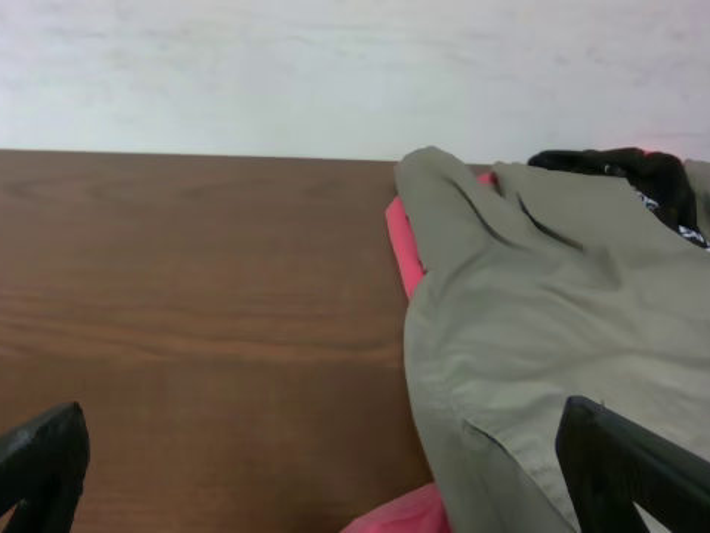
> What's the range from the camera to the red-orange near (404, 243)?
43.0cm.
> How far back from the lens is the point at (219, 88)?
53.5cm.
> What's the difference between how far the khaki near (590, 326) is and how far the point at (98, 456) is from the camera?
7.8cm.
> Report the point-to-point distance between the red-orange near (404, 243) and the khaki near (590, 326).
16.2cm.
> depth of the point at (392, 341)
35.0cm.
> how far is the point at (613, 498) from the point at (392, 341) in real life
27.0cm.
